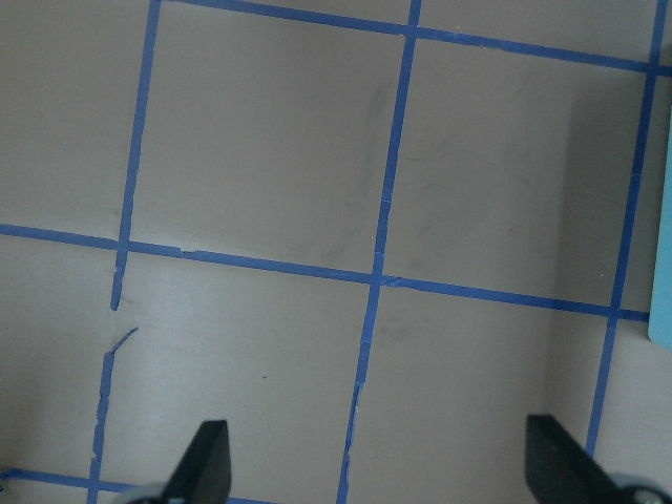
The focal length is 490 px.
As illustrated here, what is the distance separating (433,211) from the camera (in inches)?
18.60

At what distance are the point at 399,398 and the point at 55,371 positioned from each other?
0.34m

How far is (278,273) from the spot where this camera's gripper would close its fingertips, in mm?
325

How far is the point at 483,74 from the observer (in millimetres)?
466

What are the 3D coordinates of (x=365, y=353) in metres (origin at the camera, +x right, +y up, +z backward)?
(0.023, -0.103, -0.479)

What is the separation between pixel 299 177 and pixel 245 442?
268mm

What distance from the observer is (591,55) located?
1.532 ft

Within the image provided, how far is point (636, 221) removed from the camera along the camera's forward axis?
47.6cm

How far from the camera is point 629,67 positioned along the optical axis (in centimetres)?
46.8

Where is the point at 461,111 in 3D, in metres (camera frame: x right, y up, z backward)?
(0.115, 0.132, -0.468)

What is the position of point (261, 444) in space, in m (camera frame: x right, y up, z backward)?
(-0.080, -0.195, -0.483)

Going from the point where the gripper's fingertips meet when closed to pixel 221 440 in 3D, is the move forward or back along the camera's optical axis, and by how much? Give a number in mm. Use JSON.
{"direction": "back", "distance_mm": 24}

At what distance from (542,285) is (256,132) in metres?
0.32

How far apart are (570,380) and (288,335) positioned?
11.23 inches

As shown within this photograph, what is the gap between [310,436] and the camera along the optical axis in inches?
19.02

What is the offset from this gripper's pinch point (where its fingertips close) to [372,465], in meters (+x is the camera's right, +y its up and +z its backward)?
(0.019, -0.157, -0.326)

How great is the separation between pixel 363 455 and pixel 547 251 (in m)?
0.27

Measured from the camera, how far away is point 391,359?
1.575 ft

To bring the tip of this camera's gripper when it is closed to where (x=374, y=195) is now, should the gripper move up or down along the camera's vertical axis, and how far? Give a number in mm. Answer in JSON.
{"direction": "up", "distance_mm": 111}

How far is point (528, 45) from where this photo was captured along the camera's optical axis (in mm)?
466

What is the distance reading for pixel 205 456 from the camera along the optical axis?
4.80 inches

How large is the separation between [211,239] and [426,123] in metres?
0.24
